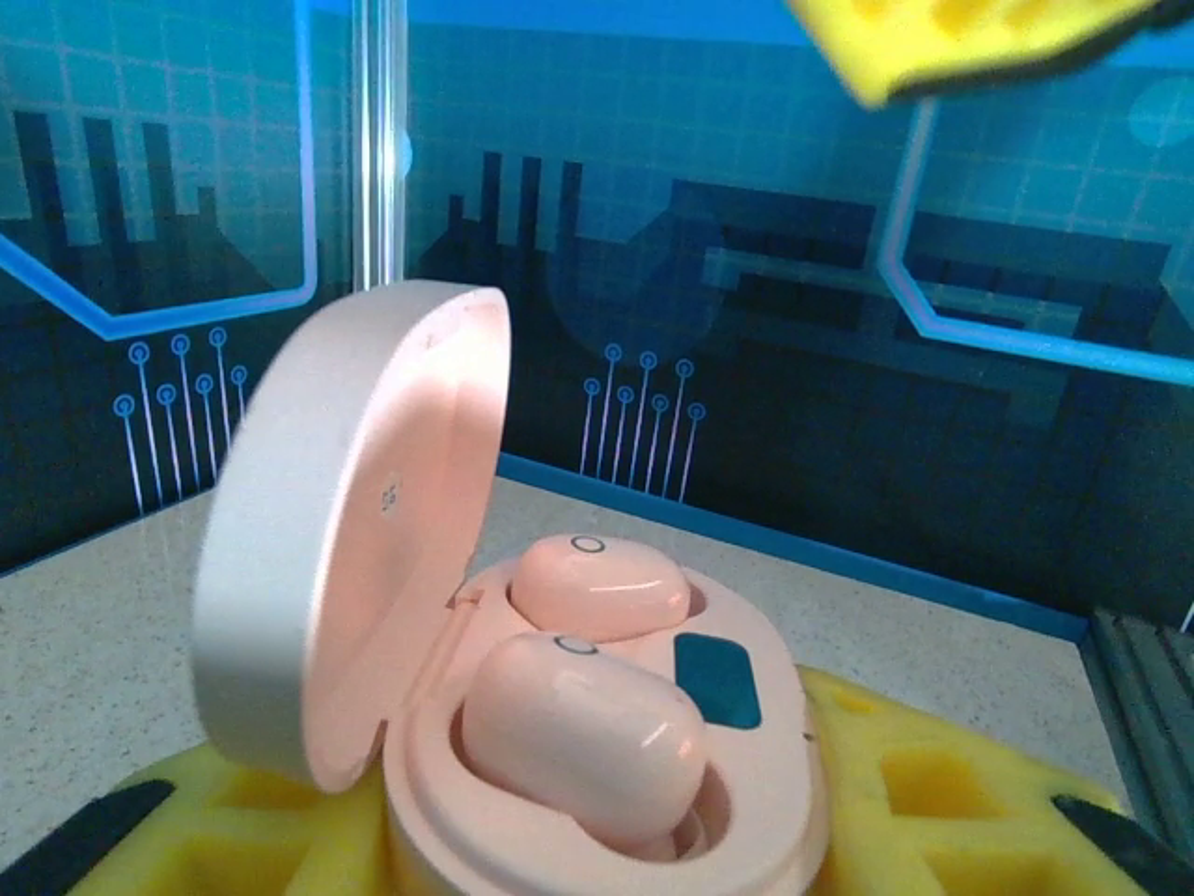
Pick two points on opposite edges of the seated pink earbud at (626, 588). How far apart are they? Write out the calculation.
True span ≈ 2.0 cm
Endpoints: (510, 588), (689, 588)
Span in the image = 689 - 510 = 179 px
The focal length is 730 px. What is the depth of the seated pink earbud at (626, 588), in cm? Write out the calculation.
Depth = focal length × true span / span in the image = 730 × 2.0 / 179 = 8.2 cm
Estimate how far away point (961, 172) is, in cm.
54.8
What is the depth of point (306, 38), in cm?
63.6
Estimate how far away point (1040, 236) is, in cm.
54.0
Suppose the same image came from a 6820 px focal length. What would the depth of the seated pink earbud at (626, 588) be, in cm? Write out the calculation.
Depth = focal length × true span / span in the image = 6820 × 2.0 / 179 = 76.2 cm
